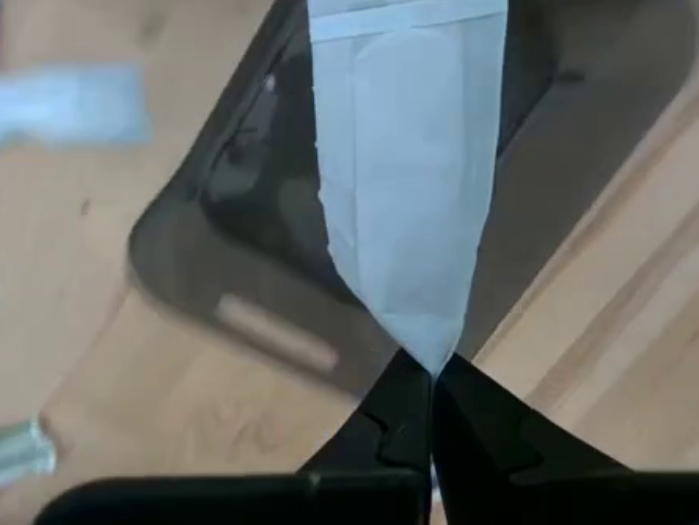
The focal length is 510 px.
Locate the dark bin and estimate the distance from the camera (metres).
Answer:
(245,190), 0.257 metres

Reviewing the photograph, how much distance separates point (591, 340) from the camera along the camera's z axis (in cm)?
30.8

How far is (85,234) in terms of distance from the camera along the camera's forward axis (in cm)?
25.6

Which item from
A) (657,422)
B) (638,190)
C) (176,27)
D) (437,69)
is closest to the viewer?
(437,69)

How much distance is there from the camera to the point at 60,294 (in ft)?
0.868

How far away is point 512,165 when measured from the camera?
0.869 feet

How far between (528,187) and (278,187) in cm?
13.2

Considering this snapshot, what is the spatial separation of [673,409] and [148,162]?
0.362m

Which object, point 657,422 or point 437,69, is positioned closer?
point 437,69

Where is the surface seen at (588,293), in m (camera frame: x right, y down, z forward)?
(0.143, 0.018, 0.297)

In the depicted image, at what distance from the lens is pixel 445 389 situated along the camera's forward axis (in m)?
0.084

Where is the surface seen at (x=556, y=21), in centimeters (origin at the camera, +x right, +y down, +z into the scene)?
(10.1, -11.7, 24.3)

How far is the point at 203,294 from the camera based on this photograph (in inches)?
10.73

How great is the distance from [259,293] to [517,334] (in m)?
0.154

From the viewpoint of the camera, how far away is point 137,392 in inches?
11.32

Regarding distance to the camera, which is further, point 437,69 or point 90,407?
point 90,407

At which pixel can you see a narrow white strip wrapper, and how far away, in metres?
(407, 159), 0.094 metres

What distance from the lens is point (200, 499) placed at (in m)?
0.035

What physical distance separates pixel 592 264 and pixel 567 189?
0.167 ft
